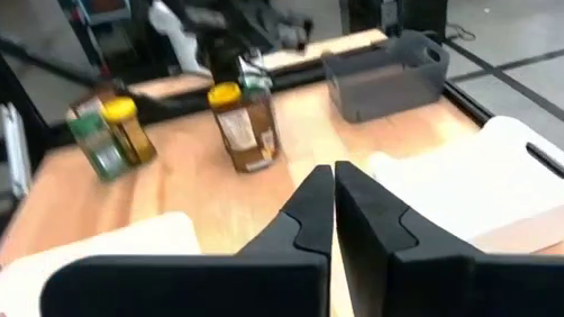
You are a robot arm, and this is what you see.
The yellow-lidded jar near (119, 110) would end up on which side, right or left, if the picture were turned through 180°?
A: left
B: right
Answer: B
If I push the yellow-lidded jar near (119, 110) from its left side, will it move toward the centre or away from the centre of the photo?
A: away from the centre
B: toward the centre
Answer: B
